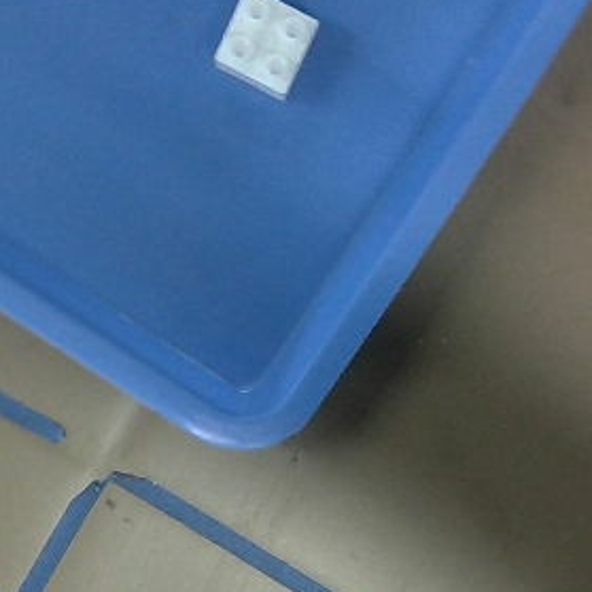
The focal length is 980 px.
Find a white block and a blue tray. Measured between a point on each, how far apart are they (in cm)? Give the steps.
White block: pixel (266, 39), depth: about 40.2 cm
Blue tray: pixel (3, 92), depth: about 42.8 cm
Offset across the image: about 11.5 cm
Depth offset = 42.8 - 40.2 = 2.6 cm
Distance = sqrt(offset across the image^2 + depth offset^2) = sqrt(11.5^2 + 2.6^2) = 11.8 cm
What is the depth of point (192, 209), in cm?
43.6
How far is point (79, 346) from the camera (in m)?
0.41
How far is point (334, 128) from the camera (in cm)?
42.8
